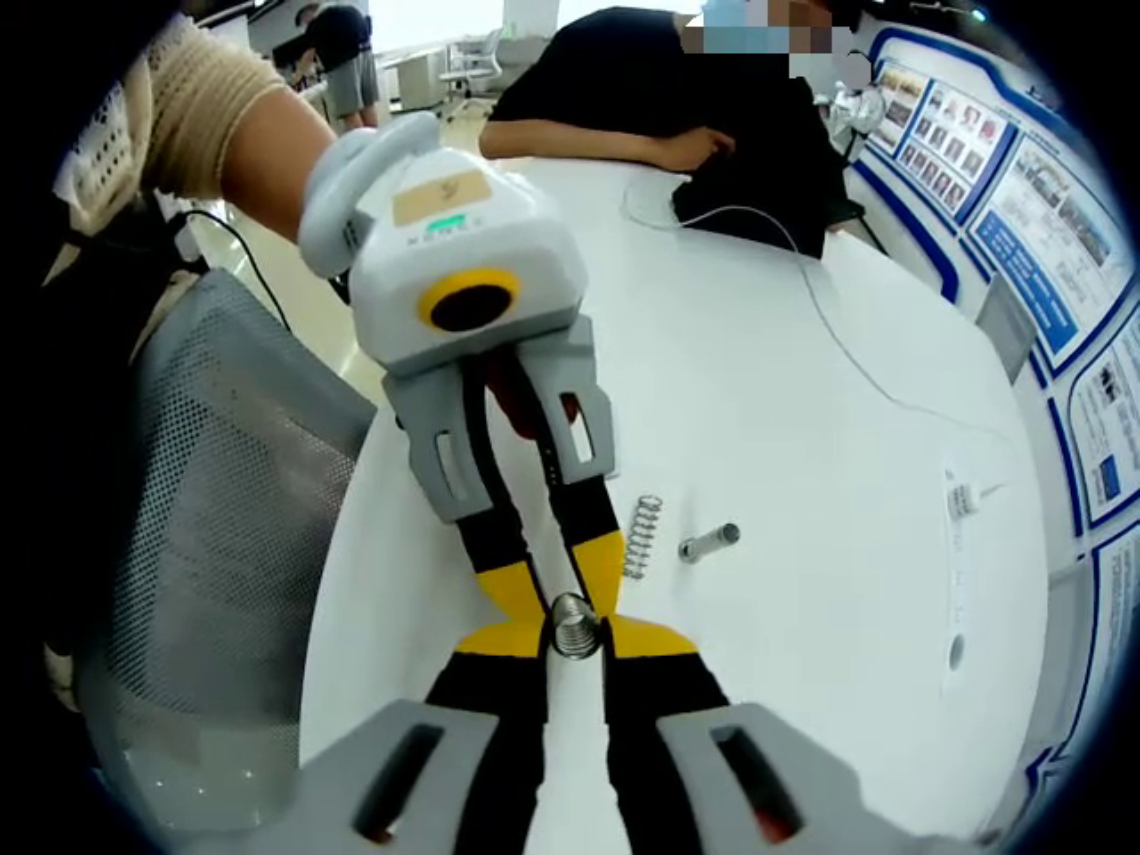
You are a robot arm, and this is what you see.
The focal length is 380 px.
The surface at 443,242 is 18.1 centimetres above the table.
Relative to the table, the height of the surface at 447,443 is 9.9 centimetres.
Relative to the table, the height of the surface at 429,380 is 11.5 centimetres.
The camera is 23.1 centimetres above the table.
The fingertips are 9.3 centimetres off the table.
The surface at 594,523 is 9.3 centimetres above the table.
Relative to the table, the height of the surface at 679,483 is 0.0 centimetres.
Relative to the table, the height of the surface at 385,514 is 0.0 centimetres.
